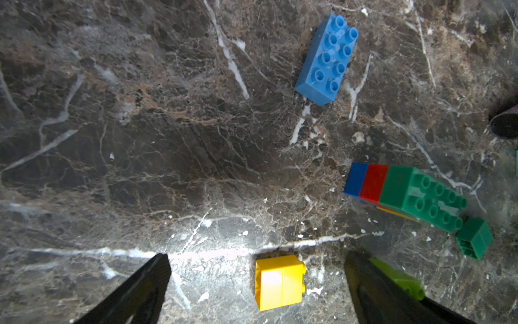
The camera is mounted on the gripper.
For the TCP to aim directly at the blue brick at 326,58, the required in-plane correction is 6.0 cm right and 8.8 cm up.
Projected onto the approach axis, the distance from the fingertips to the blue brick at 326,58 comes to 10.8 cm.
